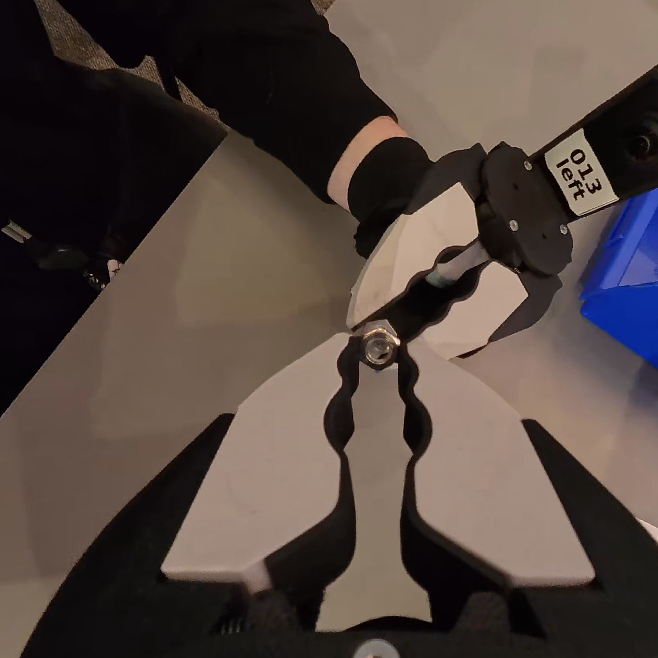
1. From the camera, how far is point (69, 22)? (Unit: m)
1.306 metres, roughly.
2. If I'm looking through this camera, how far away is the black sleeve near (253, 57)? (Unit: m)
It's about 0.334 metres away.
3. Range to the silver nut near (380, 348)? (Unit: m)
0.144 metres.
